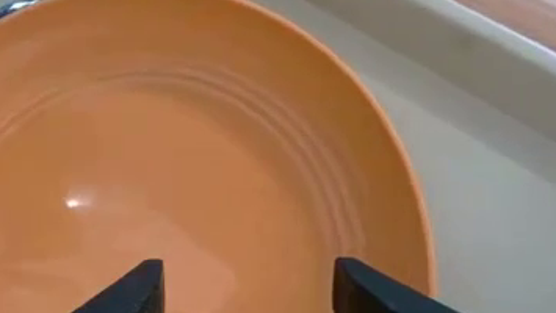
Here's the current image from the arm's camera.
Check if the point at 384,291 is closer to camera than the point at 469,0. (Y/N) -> Y.
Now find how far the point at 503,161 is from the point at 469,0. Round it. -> roughly 3 inches
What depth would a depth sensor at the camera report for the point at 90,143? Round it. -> Maybe 9 inches.
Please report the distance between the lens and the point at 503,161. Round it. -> Around 9 inches.
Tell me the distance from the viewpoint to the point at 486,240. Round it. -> The depth is 9 inches.
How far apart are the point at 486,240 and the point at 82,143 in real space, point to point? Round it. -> Approximately 7 inches.
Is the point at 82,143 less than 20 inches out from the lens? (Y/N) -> Y.
